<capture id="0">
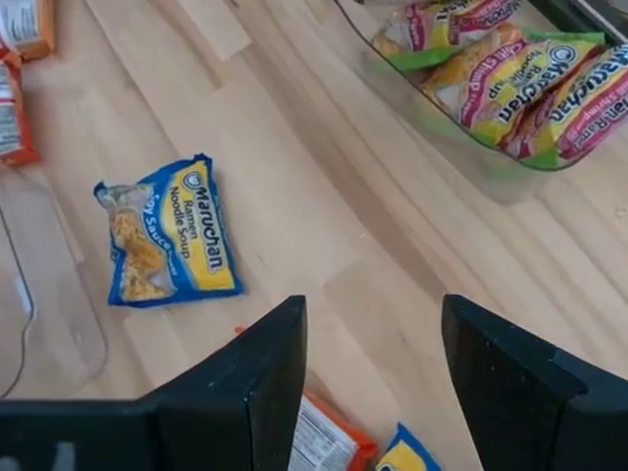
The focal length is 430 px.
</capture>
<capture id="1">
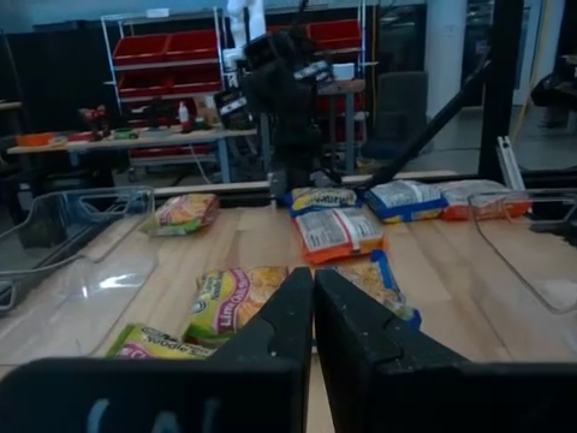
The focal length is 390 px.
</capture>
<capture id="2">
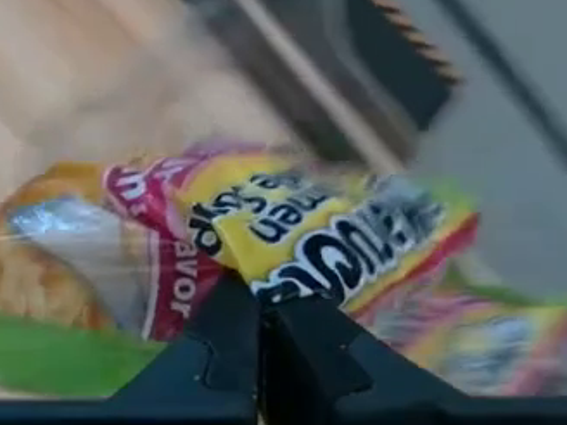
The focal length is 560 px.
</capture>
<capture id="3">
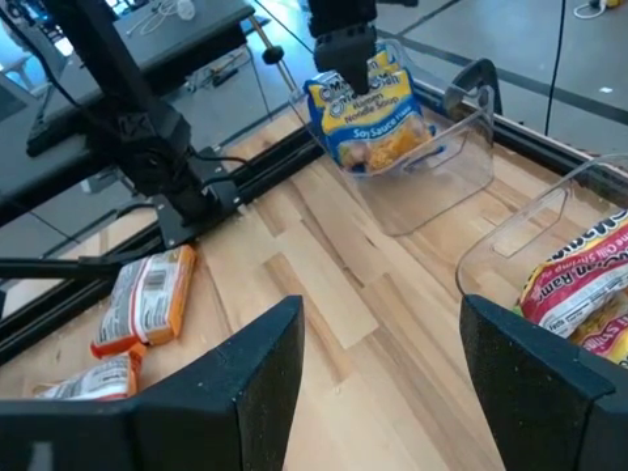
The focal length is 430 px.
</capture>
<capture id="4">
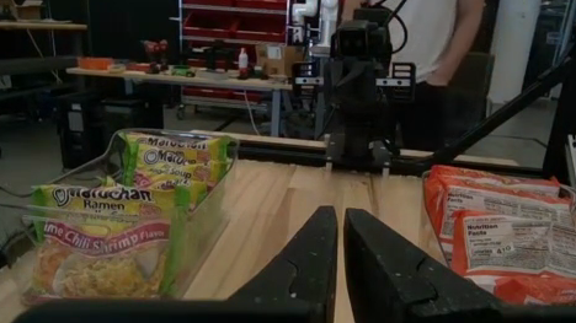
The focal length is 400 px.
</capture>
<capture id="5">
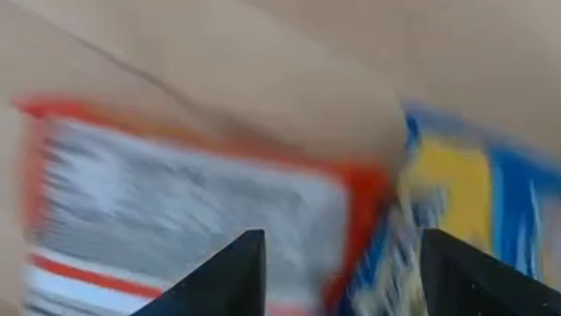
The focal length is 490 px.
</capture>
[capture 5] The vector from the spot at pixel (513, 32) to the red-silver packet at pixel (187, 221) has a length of 15.6 cm.
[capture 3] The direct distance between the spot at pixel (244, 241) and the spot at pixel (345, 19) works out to 30.9 cm.
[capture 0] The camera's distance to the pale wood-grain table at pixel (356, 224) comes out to 40.1 cm.
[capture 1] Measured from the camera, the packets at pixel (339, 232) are 53.8 cm away.
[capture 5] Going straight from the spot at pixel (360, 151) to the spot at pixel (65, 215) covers 12.4 cm.
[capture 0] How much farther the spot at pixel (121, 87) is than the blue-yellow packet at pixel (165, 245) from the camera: 10.6 cm.
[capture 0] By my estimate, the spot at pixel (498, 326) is 8.3 cm from the camera.
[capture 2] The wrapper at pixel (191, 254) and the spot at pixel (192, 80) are 25.3 cm apart.
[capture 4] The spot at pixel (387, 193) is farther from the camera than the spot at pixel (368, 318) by 58.3 cm.
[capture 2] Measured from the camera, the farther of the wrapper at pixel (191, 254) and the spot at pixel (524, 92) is the spot at pixel (524, 92).
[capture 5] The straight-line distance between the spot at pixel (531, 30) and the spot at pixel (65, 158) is 19.8 cm.
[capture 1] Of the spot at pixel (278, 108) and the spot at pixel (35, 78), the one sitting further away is the spot at pixel (35, 78).
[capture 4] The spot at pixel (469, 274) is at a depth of 32.5 cm.
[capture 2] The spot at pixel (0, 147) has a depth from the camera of 29.1 cm.
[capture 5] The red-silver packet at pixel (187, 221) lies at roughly 18.7 cm from the camera.
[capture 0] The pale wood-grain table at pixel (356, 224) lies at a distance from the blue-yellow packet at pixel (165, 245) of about 17.4 cm.
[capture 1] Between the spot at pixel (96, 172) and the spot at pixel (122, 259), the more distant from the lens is the spot at pixel (96, 172).
